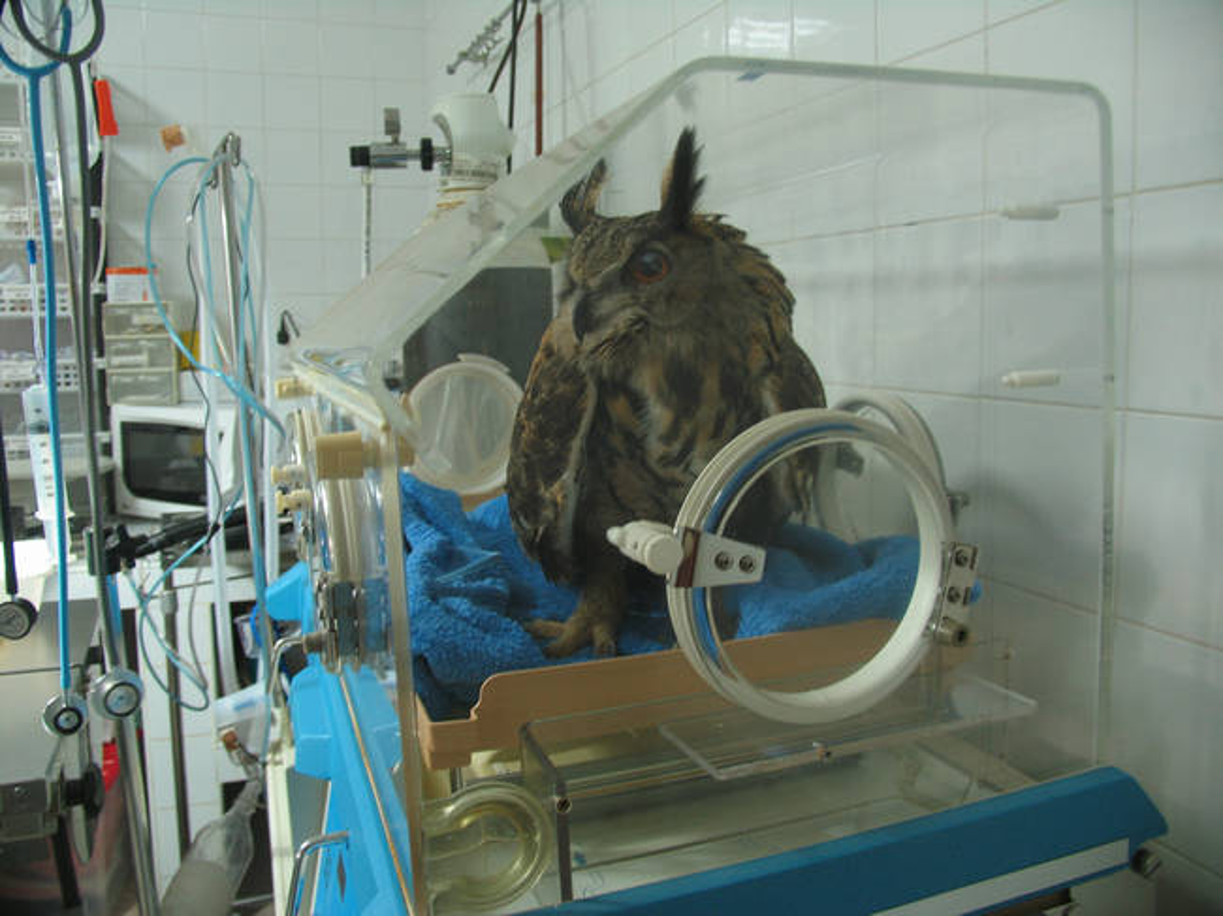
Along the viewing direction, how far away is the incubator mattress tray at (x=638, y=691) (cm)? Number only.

128

